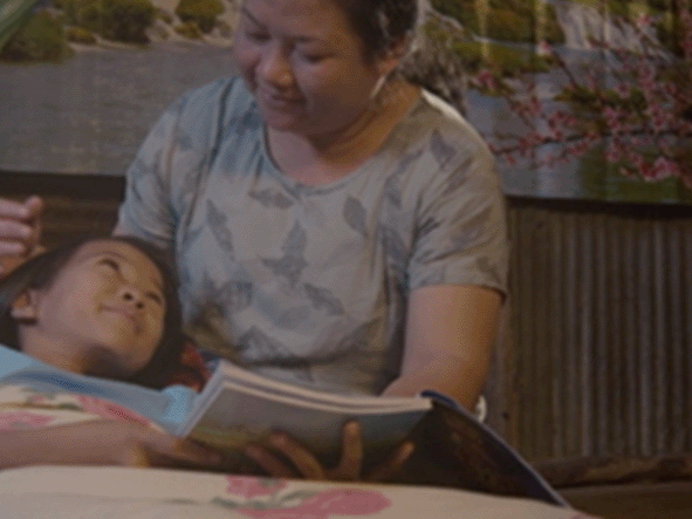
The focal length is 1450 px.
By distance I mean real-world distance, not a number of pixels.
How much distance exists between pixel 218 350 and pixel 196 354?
0.07m

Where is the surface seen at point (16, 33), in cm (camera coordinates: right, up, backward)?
(-45, 31, -193)

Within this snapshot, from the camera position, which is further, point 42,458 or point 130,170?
point 130,170

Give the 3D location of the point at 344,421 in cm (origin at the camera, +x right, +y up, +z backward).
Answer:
(0, -15, -131)

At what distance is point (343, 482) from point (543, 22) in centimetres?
158

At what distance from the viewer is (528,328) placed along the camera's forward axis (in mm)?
2965

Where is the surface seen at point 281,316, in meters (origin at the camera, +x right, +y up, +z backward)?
(-0.08, -0.07, -1.79)

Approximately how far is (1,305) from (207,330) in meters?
0.25

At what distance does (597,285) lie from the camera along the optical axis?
3.07m

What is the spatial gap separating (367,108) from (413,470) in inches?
22.6

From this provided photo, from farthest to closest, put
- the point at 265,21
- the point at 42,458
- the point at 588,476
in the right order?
1. the point at 588,476
2. the point at 265,21
3. the point at 42,458

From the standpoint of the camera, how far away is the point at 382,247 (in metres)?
1.78

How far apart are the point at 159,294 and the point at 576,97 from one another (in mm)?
1400

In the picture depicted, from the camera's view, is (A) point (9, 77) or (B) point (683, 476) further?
(B) point (683, 476)

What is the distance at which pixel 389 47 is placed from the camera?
180 centimetres

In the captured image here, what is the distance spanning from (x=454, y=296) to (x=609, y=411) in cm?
141

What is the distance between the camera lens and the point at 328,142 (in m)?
1.77

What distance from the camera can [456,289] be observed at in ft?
5.84

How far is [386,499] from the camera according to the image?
1.15 metres

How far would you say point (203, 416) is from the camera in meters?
1.27

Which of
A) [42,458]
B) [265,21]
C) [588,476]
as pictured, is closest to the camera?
[42,458]

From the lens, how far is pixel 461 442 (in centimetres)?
137

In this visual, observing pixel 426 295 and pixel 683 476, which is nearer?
pixel 426 295
